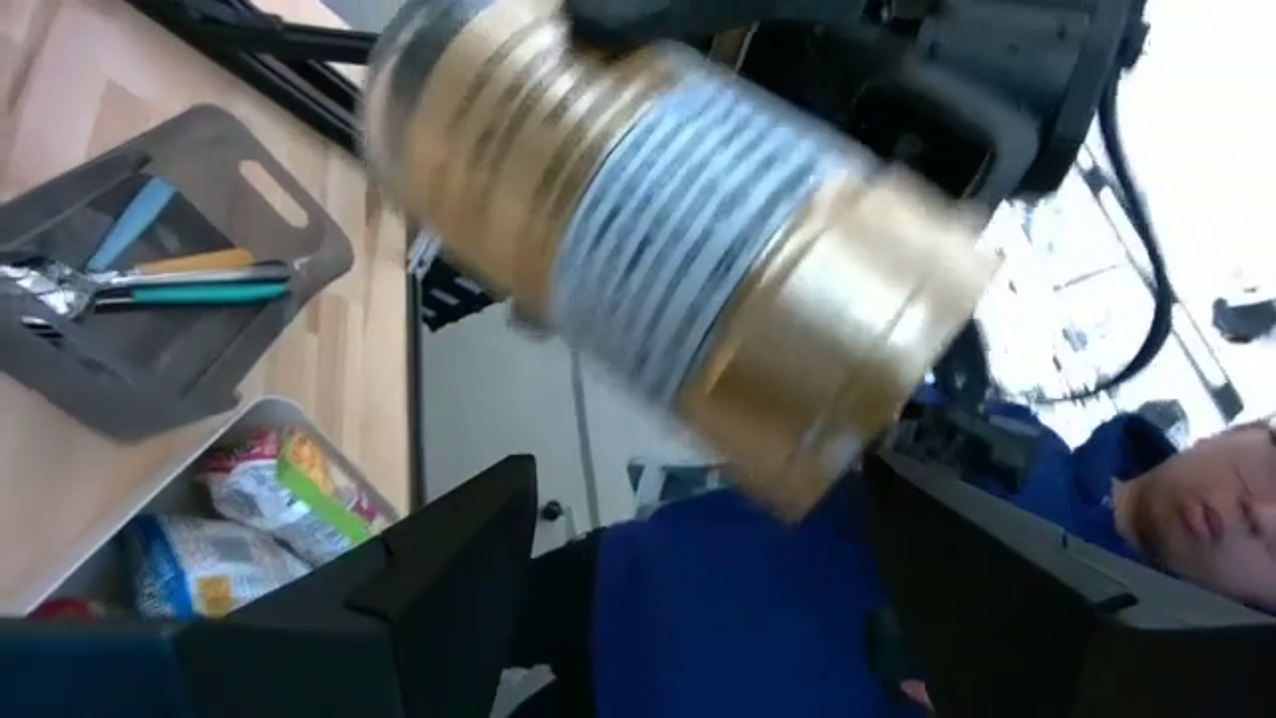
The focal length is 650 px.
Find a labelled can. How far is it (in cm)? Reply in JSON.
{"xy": [760, 270], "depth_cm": 8.8}
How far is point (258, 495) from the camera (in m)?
0.359
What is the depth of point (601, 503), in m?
2.441
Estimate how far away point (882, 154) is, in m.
0.183
